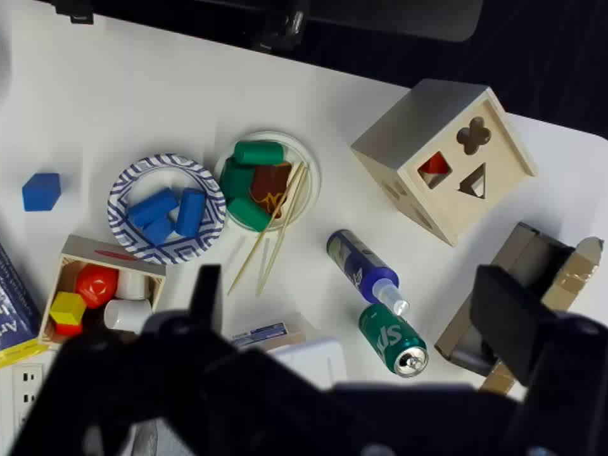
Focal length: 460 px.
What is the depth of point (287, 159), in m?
0.639
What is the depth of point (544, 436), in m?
0.073
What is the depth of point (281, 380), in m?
0.089
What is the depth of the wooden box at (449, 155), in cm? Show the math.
Physical size ≈ 18.4 cm
Edges: (401, 99), (493, 206)
Apparent size = √((493 - 401)² + (206 - 99)²) = 141 px
Distance from the camera = focal length × physical size / apparent size = 460 × 18.4 / 141 = 60.0 cm
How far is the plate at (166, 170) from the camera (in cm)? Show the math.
Physical size ≈ 15.0 cm
Edges: (115, 235), (218, 183)
Apparent size = √((218 - 115)² + (235 - 183)²) = 115 px
Distance from the camera = focal length × physical size / apparent size = 460 × 15.0 / 115 = 60.0 cm
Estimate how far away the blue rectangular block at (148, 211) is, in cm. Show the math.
Physical size ≈ 6.5 cm
Edges: (131, 221), (175, 197)
Apparent size = √((175 - 131)² + (221 - 197)²) = 50 px
Distance from the camera = focal length × physical size / apparent size = 460 × 6.5 / 50 = 59.8 cm
